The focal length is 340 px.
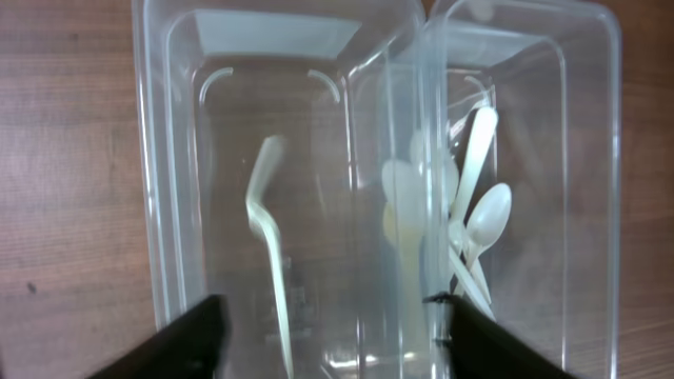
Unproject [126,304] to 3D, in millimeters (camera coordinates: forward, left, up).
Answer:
(228, 142, -77)

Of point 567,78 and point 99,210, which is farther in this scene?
point 567,78

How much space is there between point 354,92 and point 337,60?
1.05 inches

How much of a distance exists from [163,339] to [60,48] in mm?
232

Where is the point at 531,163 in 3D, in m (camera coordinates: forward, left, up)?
(0.321, -0.182, 0.025)

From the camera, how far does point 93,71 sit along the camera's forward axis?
216 mm

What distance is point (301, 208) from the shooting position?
0.850 feet

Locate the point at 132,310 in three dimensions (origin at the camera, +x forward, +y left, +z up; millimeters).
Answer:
(229, 139, -81)

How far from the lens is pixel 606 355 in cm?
36.3

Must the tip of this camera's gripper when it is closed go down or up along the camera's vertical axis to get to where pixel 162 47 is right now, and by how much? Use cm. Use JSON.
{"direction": "up", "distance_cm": 10.1}

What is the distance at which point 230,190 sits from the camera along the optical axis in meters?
0.243

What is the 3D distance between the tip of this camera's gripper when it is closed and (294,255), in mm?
168

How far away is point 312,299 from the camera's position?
0.867ft

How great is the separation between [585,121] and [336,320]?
310 mm

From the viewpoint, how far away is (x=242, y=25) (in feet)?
0.626

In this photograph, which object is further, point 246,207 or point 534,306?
point 534,306

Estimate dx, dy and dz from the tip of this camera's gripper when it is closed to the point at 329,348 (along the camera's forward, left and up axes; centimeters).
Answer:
(17.5, 0.6, -9.2)

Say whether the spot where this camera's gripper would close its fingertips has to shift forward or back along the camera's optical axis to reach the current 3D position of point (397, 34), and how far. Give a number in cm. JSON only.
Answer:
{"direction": "forward", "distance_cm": 9.6}

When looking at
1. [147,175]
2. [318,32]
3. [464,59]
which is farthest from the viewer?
[464,59]

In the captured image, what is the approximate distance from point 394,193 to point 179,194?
0.161m

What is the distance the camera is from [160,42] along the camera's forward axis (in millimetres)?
156

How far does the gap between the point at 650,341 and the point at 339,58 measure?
460mm

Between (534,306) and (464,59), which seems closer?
(464,59)

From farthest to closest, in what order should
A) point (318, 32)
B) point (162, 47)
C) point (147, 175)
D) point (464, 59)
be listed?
point (464, 59), point (147, 175), point (318, 32), point (162, 47)

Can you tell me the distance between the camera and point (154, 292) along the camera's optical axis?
0.232 m

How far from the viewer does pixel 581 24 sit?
211 millimetres

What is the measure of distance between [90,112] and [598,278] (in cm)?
47.5
